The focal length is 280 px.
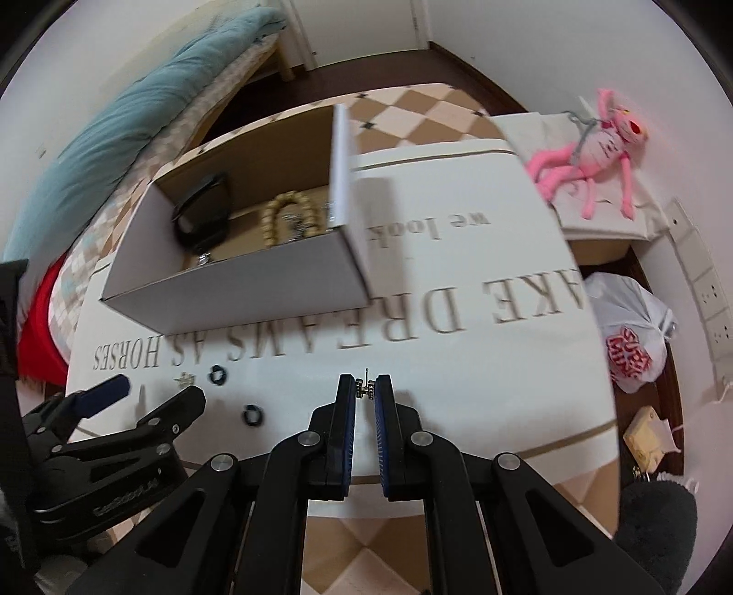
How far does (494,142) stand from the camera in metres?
0.205

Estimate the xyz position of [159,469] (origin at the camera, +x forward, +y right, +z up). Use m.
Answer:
(0.079, -0.084, -0.065)

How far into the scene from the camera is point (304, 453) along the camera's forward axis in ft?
0.223

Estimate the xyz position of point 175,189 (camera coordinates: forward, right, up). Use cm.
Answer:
(18.7, -16.3, 10.5)

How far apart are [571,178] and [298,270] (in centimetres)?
66.5

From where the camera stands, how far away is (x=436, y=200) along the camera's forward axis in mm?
188

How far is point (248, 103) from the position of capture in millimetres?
1422

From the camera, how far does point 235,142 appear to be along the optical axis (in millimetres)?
166

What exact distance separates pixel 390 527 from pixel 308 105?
1.419 ft

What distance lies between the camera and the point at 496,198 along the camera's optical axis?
0.588 ft

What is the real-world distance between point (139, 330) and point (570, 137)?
3.075 feet

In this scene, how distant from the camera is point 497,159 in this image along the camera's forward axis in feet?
0.641

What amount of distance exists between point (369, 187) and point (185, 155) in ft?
1.128

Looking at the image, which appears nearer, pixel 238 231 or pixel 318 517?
pixel 318 517

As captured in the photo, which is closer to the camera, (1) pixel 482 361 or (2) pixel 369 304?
(1) pixel 482 361

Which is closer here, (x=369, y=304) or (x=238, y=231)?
(x=369, y=304)

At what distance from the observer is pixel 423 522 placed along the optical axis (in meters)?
0.112

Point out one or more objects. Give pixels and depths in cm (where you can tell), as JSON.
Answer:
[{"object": "small stud earring", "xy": [366, 388]}, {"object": "black band", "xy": [201, 219]}, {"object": "box", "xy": [238, 293], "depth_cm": 13.9}, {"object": "mat", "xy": [504, 357], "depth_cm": 13.8}, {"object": "bead bracelet", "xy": [279, 214]}]
